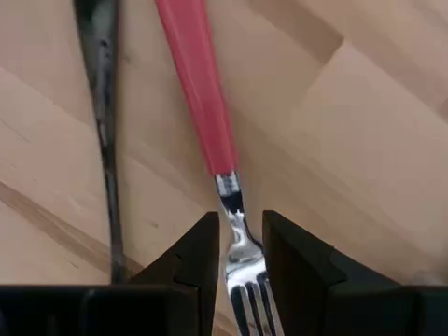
How should the TCP move, along its own three axes, to reach the red-handled fork seen at (198, 88) (m)? -> Left: 0.017 meters, up: 0.044 meters and forward: 0.025 meters.
For a straight-on approach to the dark grey utensil seen at (105, 122), what lateral and vertical repositioning does the gripper need first (m)? -> Left: 0.058 meters and up: 0.029 meters.
Tool tip moves 0.06 meters along its heading. Still short of the dark grey utensil seen at (105, 122) afterwards? -> No.
